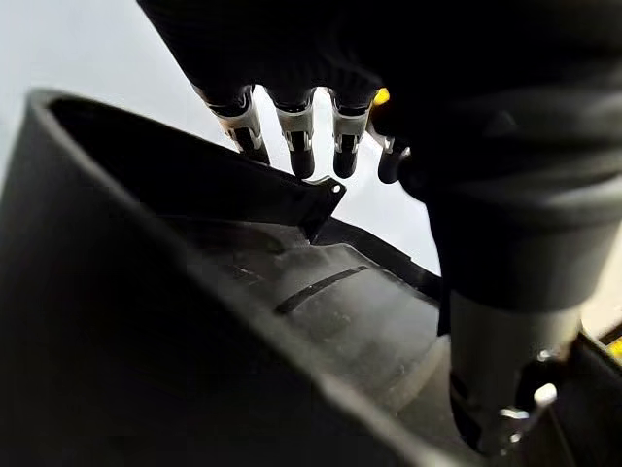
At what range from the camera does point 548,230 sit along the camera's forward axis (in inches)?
2.07

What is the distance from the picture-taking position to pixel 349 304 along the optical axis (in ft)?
0.724

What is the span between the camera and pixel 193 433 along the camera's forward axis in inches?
2.40

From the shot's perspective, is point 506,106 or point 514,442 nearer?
point 506,106

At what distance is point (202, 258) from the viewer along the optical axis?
6.0cm

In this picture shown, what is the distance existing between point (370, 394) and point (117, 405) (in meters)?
0.123

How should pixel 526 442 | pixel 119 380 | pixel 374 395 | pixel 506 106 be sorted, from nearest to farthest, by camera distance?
pixel 506 106, pixel 119 380, pixel 526 442, pixel 374 395

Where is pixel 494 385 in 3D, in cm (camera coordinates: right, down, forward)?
(4.3, 3.3, 7.5)

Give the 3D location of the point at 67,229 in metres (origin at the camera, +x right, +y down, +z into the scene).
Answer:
(-0.054, -0.005, 0.066)

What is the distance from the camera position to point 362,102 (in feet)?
0.361

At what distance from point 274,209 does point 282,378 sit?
0.146 meters

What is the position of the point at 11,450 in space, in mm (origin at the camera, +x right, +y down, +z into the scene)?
(-81, 53, 78)

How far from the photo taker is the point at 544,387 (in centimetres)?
7.1

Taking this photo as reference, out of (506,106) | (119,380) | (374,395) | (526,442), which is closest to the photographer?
(506,106)

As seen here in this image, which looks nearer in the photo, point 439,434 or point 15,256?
point 15,256

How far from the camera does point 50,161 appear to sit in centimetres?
6.6

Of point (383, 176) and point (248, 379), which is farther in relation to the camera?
point (383, 176)

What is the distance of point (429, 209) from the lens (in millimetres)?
64

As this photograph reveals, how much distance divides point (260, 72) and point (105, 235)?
0.056 metres

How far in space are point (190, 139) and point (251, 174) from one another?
0.131 ft

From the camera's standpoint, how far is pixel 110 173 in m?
0.104

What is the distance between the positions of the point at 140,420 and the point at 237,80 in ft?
0.295

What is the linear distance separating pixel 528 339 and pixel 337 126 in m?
0.120
